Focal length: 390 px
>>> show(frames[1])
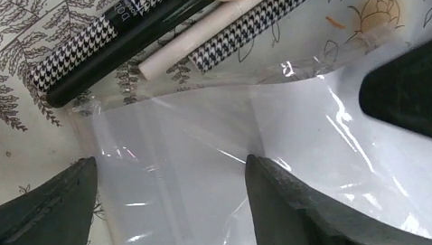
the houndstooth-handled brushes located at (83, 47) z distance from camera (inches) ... 5.4
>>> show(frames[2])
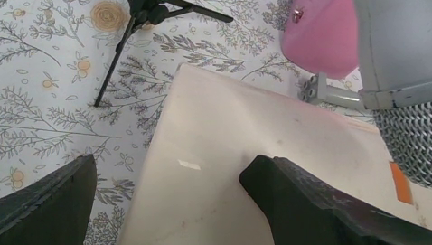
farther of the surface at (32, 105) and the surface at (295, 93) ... surface at (295, 93)
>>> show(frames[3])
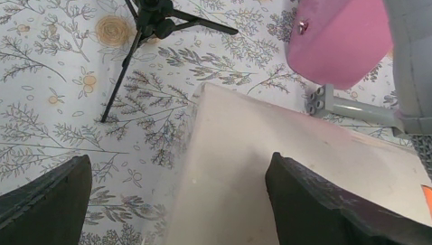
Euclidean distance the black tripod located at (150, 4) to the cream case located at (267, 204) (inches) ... 10.5
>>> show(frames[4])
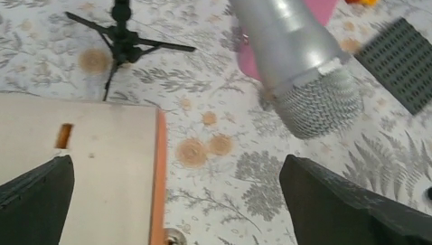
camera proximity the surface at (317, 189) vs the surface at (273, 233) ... surface at (317, 189)
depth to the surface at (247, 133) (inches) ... 20.9
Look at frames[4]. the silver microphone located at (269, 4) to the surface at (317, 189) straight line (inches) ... 4.5
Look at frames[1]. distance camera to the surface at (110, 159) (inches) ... 5.8
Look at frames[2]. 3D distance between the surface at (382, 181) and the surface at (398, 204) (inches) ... 0.4
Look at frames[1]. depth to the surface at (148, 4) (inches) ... 5.5
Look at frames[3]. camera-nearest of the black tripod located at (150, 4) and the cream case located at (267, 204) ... cream case
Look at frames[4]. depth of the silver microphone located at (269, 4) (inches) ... 7.9
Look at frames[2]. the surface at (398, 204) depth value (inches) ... 6.5
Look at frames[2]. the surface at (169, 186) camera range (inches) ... 5.7
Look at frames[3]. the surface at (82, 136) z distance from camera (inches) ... 14.9
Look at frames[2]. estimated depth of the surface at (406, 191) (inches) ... 6.7
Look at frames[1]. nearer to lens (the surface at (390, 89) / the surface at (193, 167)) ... surface at (390, 89)
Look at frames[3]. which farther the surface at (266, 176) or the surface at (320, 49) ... surface at (320, 49)
